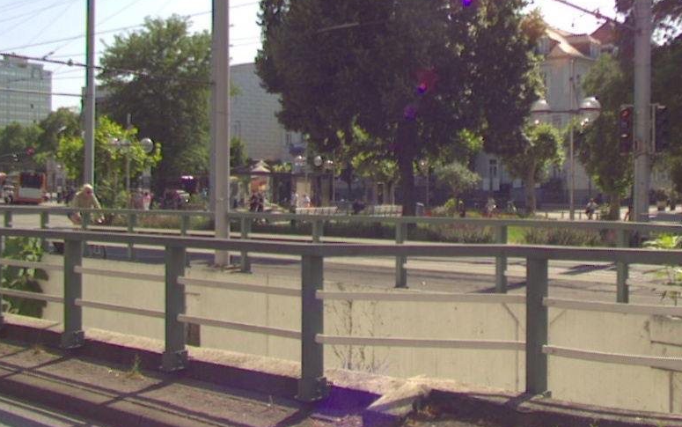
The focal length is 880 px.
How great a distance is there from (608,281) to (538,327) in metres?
8.08

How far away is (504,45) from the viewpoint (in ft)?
92.8

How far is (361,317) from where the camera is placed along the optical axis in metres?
11.2

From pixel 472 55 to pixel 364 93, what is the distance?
414 centimetres

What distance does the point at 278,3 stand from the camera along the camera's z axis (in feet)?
104

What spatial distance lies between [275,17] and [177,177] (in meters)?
37.7

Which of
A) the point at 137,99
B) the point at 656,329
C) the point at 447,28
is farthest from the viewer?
the point at 137,99

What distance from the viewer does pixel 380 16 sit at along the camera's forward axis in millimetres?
27928

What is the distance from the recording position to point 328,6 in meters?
28.9

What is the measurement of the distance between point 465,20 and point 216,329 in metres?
21.8

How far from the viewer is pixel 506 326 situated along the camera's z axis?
9.70 meters

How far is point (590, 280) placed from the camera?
1701 cm

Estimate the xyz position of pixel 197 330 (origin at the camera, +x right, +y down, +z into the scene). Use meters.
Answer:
(-2.18, 1.73, 13.55)

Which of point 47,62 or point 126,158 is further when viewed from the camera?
point 126,158

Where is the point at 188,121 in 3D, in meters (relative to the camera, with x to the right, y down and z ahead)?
(-12.65, -7.43, 73.24)

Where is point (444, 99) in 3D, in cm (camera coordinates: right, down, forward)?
(346, -369, 2879)

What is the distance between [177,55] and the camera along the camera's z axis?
236 ft

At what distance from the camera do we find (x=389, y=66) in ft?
88.8

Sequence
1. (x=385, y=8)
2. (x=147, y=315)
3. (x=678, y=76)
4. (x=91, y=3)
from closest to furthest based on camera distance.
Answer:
(x=147, y=315), (x=385, y=8), (x=678, y=76), (x=91, y=3)

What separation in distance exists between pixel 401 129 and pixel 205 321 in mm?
19643

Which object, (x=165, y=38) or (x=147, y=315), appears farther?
(x=165, y=38)

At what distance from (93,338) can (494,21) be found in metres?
18.7

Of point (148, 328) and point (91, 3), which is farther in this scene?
point (91, 3)
